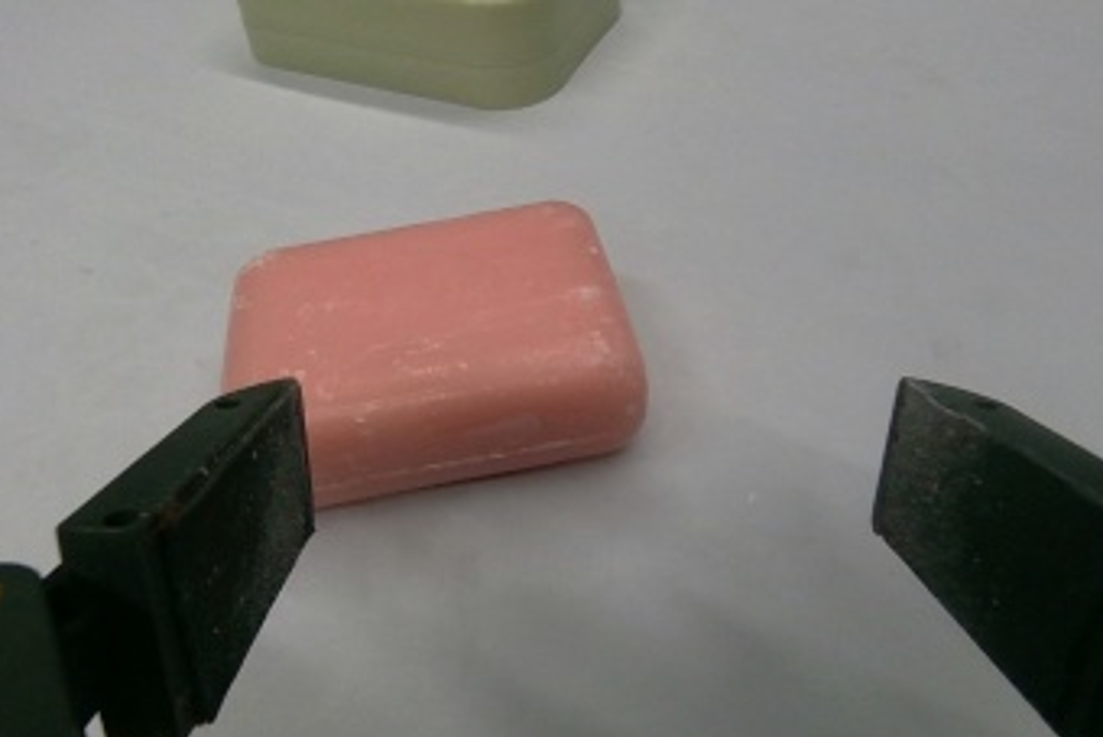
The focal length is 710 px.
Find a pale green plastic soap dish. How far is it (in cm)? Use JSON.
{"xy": [475, 53], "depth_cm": 21.1}
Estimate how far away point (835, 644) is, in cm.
12.0
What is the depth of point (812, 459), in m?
0.141
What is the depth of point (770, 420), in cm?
14.7
